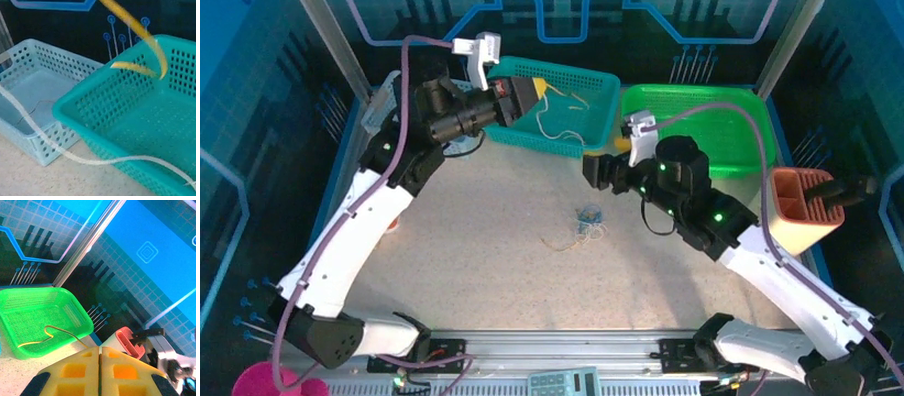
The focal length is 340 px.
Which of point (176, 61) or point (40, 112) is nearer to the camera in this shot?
point (176, 61)

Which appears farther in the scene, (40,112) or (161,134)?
(40,112)

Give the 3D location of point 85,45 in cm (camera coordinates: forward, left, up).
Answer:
(77.0, 2.8, 11.4)

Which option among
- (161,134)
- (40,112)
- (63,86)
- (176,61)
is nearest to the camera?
(161,134)

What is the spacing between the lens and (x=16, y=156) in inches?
24.21

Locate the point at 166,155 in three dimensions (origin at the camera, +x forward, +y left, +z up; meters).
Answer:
(0.537, -0.107, -0.091)

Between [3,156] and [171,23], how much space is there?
0.388 meters

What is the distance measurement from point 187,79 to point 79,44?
271 mm

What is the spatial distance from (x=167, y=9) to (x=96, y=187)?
32.6 cm

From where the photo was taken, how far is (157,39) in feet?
2.054

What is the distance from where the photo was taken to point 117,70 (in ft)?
1.951

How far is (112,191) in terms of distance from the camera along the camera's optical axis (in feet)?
1.667

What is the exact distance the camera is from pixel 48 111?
68.9cm

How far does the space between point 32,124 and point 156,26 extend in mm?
293

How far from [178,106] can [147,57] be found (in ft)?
0.343

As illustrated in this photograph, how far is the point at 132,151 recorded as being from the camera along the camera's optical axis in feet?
1.829

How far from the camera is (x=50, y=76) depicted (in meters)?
0.794

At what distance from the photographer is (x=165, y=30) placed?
638 millimetres

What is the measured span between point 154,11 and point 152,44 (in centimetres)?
5.7

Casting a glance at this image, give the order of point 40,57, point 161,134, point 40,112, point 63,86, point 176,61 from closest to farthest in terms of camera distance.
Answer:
point 161,134 < point 176,61 < point 40,112 < point 63,86 < point 40,57

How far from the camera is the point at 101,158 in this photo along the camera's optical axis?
0.559 metres

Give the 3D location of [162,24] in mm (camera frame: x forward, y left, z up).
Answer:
(633, -114, 131)

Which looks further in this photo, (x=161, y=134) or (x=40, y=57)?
(x=40, y=57)
